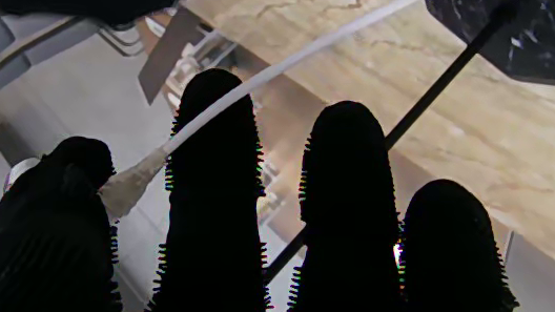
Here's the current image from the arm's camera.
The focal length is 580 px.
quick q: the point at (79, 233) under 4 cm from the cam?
Nope
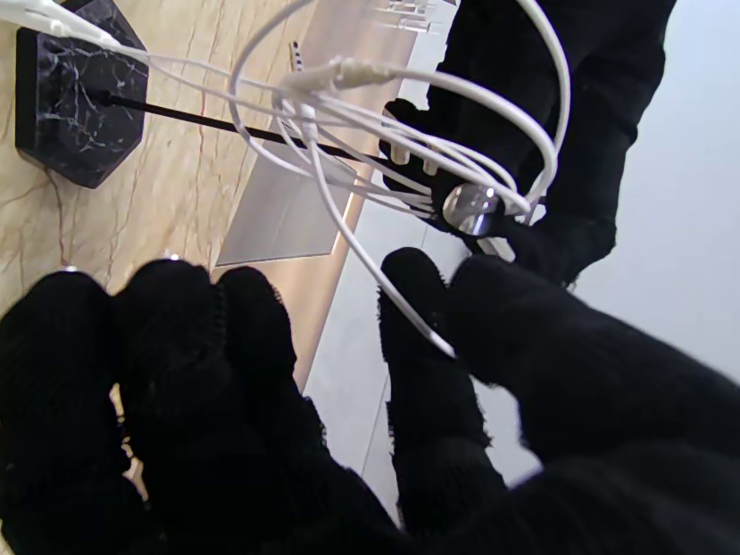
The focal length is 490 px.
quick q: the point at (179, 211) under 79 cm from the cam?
Yep
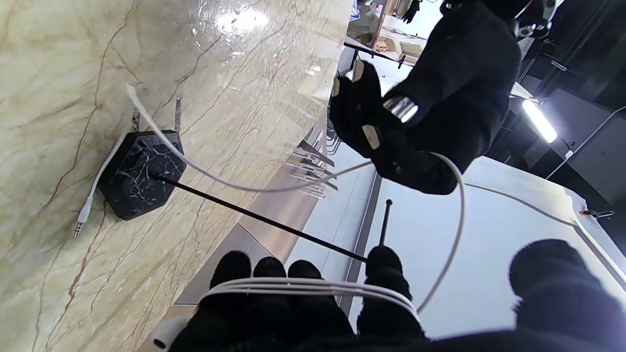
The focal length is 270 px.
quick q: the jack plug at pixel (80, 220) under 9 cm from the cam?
Nope
